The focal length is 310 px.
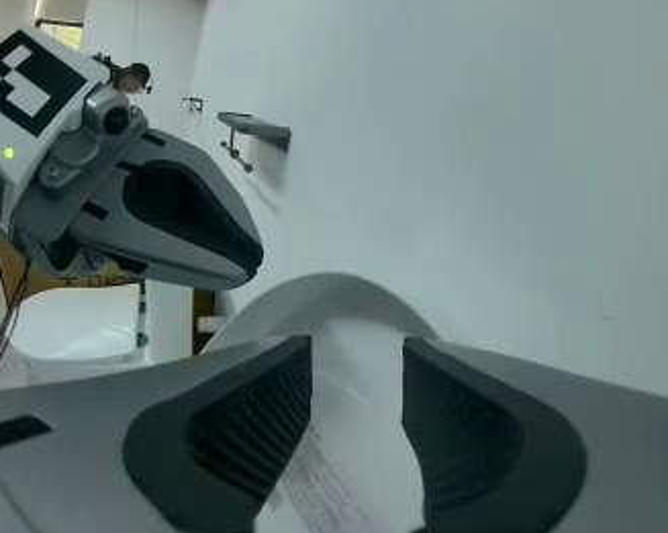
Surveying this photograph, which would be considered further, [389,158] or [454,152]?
[389,158]

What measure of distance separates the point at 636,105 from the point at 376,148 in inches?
10.34

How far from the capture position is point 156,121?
360.8cm

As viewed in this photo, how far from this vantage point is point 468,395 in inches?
2.78

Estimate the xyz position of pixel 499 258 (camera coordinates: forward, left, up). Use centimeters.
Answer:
(22.4, -12.9, 0.2)

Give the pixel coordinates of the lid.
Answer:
(327, 476)

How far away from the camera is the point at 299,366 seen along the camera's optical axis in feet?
0.354

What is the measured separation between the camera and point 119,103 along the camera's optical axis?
0.463 ft

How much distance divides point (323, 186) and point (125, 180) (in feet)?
1.047

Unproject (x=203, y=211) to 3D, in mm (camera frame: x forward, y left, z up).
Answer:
(194, 87, 34)

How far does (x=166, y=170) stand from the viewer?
7.24 inches

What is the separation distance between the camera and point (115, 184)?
153 mm

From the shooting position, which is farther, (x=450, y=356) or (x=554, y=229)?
(x=554, y=229)

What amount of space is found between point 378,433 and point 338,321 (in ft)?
0.329

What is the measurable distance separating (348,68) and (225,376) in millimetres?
432

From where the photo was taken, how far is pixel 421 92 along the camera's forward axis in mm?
270

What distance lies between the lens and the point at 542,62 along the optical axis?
0.541 ft

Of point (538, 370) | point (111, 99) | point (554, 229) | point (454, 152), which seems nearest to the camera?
point (538, 370)
